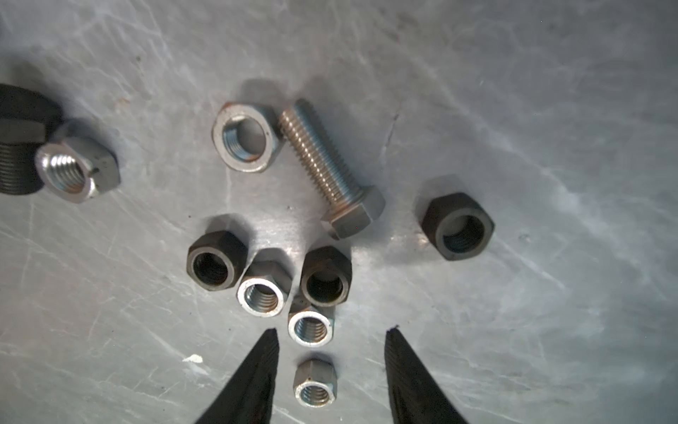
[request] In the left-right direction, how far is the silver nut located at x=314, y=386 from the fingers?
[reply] Left: 1.2 cm
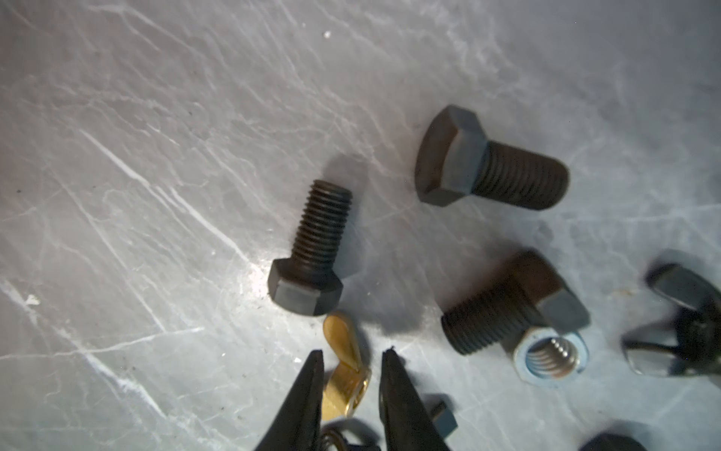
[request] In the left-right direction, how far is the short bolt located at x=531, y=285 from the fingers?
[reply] Right: 5.2 cm
